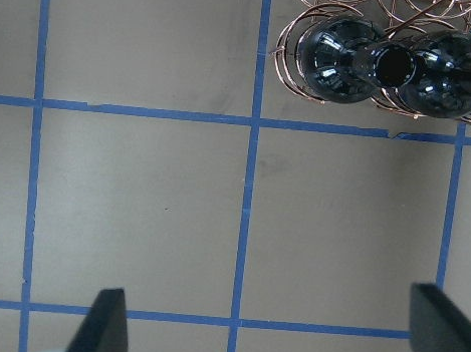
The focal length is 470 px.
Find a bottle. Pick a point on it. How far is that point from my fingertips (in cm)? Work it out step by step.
Where the fingertips would meet: pixel (264, 292), depth ≈ 16.0 cm
Bottle: pixel (344, 63), depth ≈ 33.7 cm
Ahead = object depth - fingertip depth = 33.7 - 16.0 = 17.7 cm
Right of the fingertips ≈ 7.1 cm
Down from the fingertips ≈ -10.2 cm
Total distance = sqrt(ahead^2 + right^2 + down^2) = sqrt(17.7^2 + 7.1^2 + (-10.2)^2) = 21.6 cm
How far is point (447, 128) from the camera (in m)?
0.535
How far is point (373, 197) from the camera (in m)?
0.540
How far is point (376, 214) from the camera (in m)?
0.542
